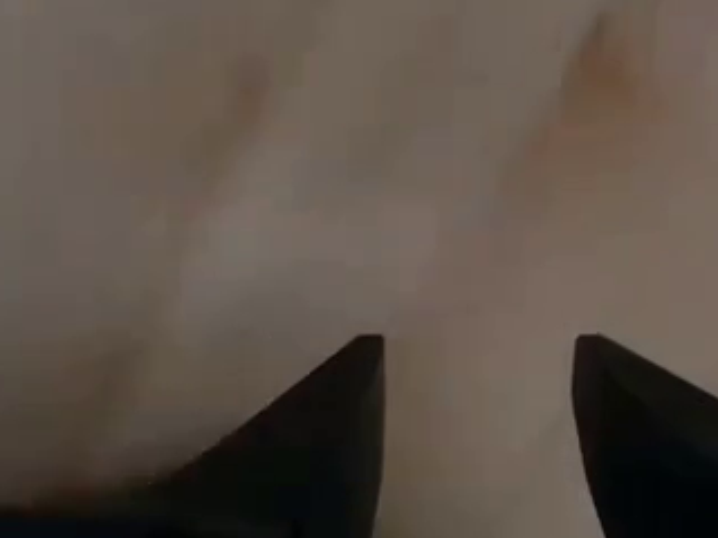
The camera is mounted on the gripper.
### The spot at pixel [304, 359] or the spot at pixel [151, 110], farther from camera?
the spot at pixel [304, 359]

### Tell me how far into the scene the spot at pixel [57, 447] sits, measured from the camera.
roughly 18.2 cm

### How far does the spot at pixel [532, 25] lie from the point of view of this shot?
roughly 13.6 cm

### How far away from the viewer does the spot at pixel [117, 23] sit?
roughly 13.7 cm

